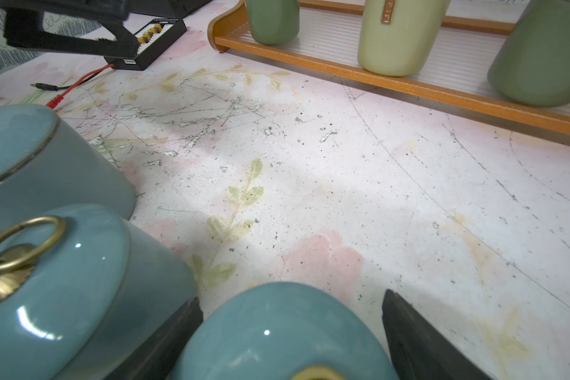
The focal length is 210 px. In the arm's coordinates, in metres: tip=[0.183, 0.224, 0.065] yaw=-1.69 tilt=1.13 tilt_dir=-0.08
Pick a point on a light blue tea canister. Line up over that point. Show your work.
Light blue tea canister: pixel (79, 302)
Where the gripper would land: (298, 325)
Offset right in the picture: about -0.075 m
Offset up in the picture: about -0.003 m
Picture right, in the arm's axes = (cos(yaw), sin(yaw)) = (cos(-1.69), sin(-1.69)) = (-0.119, -0.993)
Picture up, in the arm's axes = (-sin(yaw), cos(yaw)) = (0.993, -0.119)
Move = offset right * picture right + offset up * picture up = -0.075 * (-0.119, -0.993) + (-0.003) * (0.993, -0.119) = (0.006, 0.075) m
Target = tip + move = (0.183, 0.224) + (0.006, 0.075) = (0.189, 0.299) m
Length of the move = sqrt(0.006^2 + 0.075^2) = 0.075 m
Lined up before moving (within 0.02 m)? 0.075 >= 0.02, so no
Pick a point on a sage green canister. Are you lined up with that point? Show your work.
Sage green canister: pixel (273, 16)
Where the gripper would land: (298, 325)
Offset right in the picture: about -0.026 m
Offset up in the picture: about 0.316 m
Picture right, in the arm's axes = (cos(yaw), sin(yaw)) = (cos(-1.69), sin(-1.69)) = (-0.119, -0.993)
Picture up, in the arm's axes = (-sin(yaw), cos(yaw)) = (0.993, -0.119)
Move = offset right * picture right + offset up * picture up = -0.026 * (-0.119, -0.993) + 0.316 * (0.993, -0.119) = (0.317, -0.012) m
Target = tip + move = (0.183, 0.224) + (0.317, -0.012) = (0.500, 0.212) m
Length of the move = sqrt(0.317^2 + (-0.012)^2) = 0.317 m
Lined up (within 0.02 m)? 0.317 >= 0.02, so no
